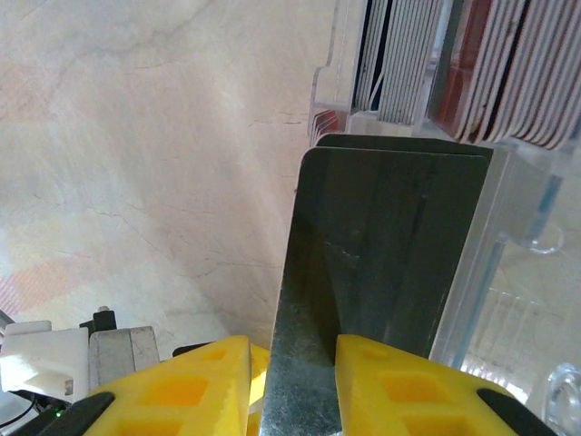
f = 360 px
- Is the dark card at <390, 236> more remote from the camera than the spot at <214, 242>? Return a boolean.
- False
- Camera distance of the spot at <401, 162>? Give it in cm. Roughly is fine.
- Around 8 cm
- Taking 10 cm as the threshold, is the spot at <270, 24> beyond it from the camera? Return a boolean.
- True
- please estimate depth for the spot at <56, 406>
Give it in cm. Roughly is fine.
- Around 43 cm
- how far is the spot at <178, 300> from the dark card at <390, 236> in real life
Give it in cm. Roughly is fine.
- Around 22 cm
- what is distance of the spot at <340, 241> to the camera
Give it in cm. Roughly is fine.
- Around 8 cm
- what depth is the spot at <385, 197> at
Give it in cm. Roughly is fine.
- Around 8 cm
